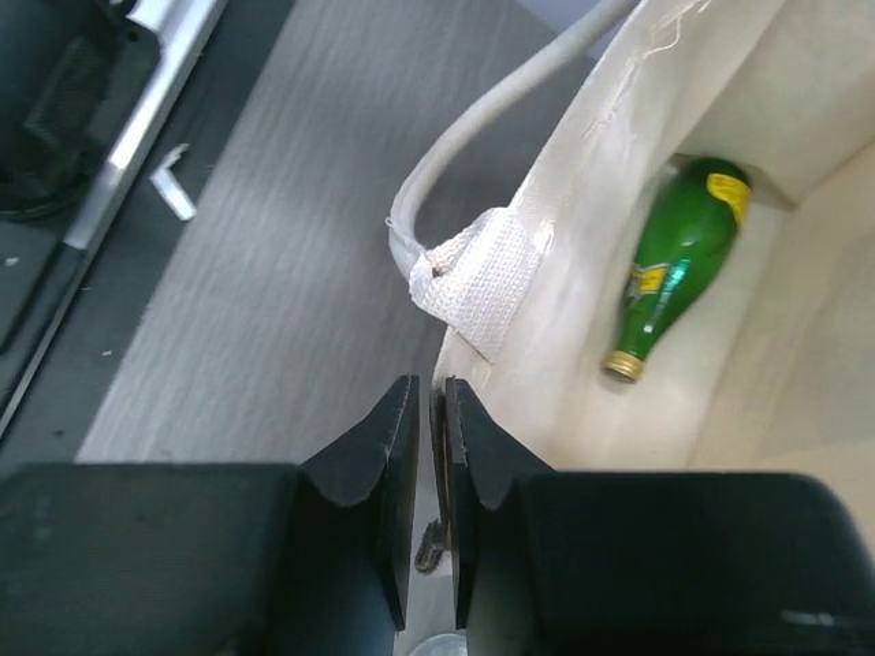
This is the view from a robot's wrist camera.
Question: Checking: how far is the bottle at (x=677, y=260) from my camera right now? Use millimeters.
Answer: It's about 399 mm away.

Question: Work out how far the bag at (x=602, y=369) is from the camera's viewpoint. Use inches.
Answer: It's 16.2 in away.

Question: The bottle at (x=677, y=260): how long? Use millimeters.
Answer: Estimated 191 mm.

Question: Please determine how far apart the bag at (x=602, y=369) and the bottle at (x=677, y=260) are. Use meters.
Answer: I'd say 0.099 m.

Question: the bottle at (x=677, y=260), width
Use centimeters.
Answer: Somewhere near 5.9 cm.

